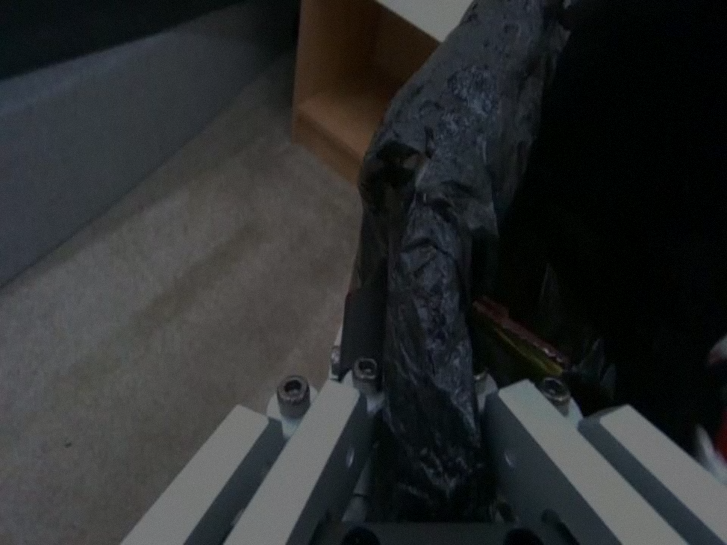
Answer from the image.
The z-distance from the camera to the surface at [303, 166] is 76.9 centimeters.
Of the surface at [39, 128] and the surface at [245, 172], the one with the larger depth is the surface at [245, 172].
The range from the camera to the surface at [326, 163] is 79.1 centimeters.
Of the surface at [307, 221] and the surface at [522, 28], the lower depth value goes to the surface at [522, 28].
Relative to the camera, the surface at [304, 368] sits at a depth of 53.9 centimeters.
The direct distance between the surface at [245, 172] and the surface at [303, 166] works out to 11.7 centimeters.
